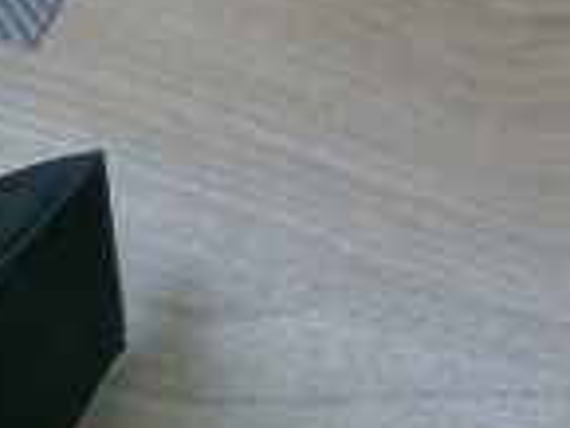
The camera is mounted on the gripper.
How far is the point at column 135, row 374 from me, looking through this camera? 107 mm
How far is the point at column 418, row 115 from me, looking through this camera? 113 mm
How far is the point at column 100, row 221 from me, looking through this camera? 86 mm
How far is the point at column 159, row 53 from me, looking through this camera? 123 mm
How far is the point at column 469, row 327 from me, looking through this camera? 102 mm
How far is the point at column 292, row 268 from me, looking through this camera? 109 mm
what depth is the point at column 332, row 17 at 121 mm
In three-dimensional space, how far apart are the point at column 469, row 327 and the point at column 418, row 115? 29 mm
